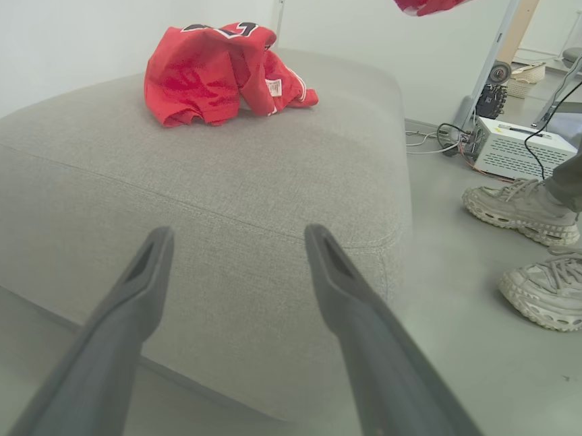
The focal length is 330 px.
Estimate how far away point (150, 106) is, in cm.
38.6
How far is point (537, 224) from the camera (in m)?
0.831
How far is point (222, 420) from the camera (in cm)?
44.1
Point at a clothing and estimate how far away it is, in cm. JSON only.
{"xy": [215, 66], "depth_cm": 36.8}
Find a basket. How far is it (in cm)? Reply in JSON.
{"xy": [521, 84], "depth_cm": 209.9}
